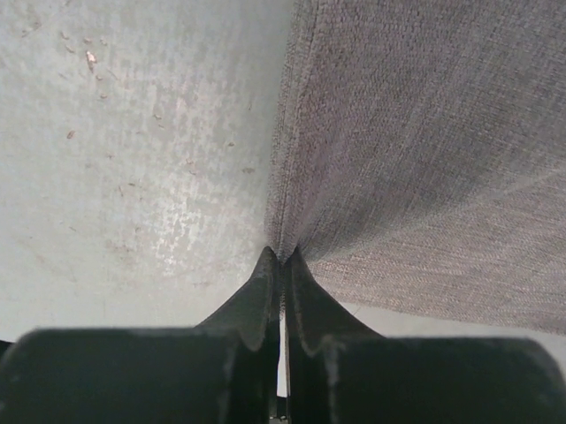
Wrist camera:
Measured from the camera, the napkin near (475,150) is 119 millimetres away.
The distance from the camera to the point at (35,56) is 110 millimetres.
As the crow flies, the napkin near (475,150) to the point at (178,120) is 95 millimetres.
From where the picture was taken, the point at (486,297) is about 169 millimetres away.
